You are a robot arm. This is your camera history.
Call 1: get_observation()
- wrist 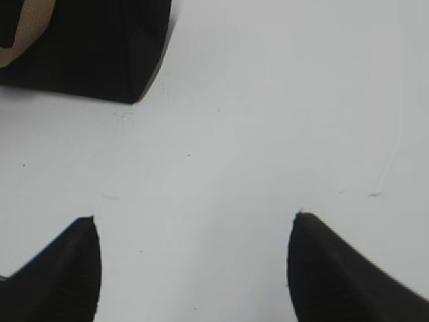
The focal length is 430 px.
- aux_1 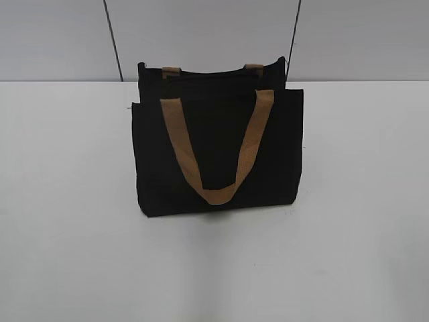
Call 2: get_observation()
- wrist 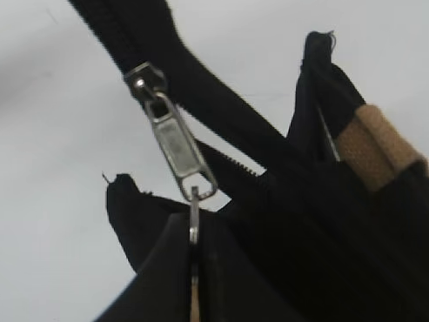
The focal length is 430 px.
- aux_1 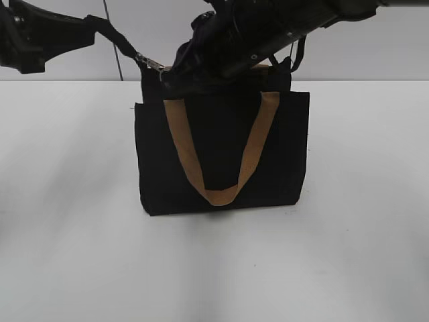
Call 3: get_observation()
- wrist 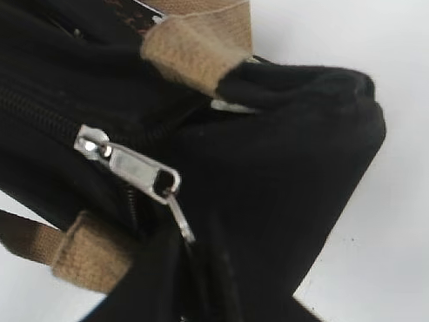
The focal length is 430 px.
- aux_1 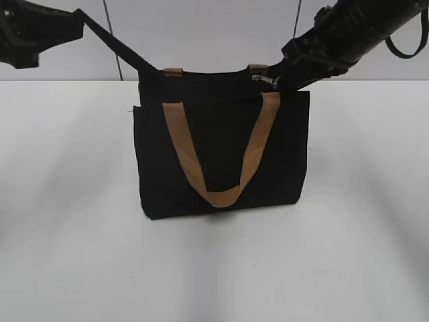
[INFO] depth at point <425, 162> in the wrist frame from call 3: 11.0 inches
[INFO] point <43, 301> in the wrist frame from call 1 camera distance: 3.1 inches
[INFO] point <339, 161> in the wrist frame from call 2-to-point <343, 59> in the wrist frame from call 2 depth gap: 7.8 inches
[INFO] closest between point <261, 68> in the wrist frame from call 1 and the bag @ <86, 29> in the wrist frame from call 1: the bag @ <86, 29> in the wrist frame from call 1
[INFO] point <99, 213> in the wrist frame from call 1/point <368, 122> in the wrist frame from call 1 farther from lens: point <368, 122> in the wrist frame from call 1
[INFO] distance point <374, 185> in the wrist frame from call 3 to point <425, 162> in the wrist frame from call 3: 1.3 inches
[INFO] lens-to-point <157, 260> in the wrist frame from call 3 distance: 3.6 inches
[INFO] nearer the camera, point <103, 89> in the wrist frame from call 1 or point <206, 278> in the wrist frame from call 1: point <206, 278> in the wrist frame from call 1
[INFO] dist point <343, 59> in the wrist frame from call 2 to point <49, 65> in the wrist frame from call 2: 10.7 inches
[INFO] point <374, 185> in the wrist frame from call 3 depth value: 11.2 inches
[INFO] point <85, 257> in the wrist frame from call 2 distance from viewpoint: 13.3 inches
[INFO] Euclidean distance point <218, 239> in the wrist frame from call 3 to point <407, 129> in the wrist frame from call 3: 8.7 inches
